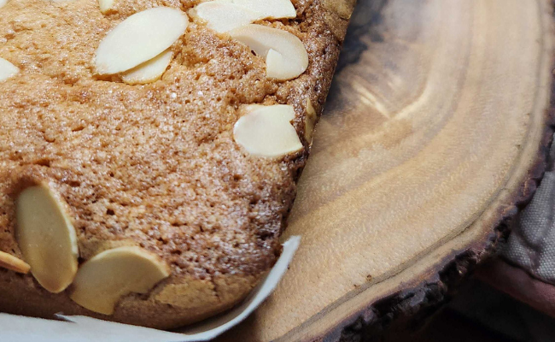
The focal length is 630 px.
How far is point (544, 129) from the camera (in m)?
0.151
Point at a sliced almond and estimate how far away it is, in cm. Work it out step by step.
Pixel: (46, 237)
Edge pixels: (32, 186), (61, 291)
Span in pixels = sqrt((61 - 32)**2 + (291 - 186)**2) = 109 px
True span ~ 2.1 cm
Distance from the camera = focal length * true span / span in pixels = 630 * 2.1 / 109 = 12.1 cm
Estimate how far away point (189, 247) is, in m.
0.122
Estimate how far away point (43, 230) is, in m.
0.122
